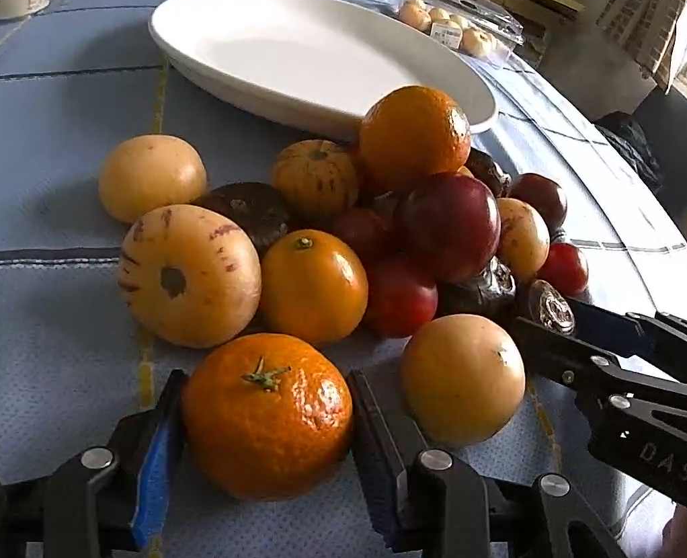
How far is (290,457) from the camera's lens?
88mm

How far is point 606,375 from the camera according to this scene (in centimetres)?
12.2

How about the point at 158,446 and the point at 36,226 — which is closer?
the point at 158,446

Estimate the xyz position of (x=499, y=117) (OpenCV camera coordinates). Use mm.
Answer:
(155, -151, 355)

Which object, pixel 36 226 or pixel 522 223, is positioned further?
pixel 522 223

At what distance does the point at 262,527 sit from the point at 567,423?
5.54 inches

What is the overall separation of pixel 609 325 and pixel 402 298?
12.5cm

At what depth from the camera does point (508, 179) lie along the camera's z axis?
0.701ft

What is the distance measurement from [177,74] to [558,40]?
1819mm

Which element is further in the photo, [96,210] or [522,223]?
[522,223]

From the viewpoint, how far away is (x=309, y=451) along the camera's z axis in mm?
91

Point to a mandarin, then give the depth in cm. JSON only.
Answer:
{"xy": [267, 413], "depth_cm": 8.9}

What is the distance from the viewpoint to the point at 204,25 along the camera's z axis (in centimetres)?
26.2

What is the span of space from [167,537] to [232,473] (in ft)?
0.12

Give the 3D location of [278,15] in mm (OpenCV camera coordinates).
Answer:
(-49, -240, 319)

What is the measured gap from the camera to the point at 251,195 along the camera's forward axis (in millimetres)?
158

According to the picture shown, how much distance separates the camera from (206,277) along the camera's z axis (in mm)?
110

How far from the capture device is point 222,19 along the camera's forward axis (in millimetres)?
280
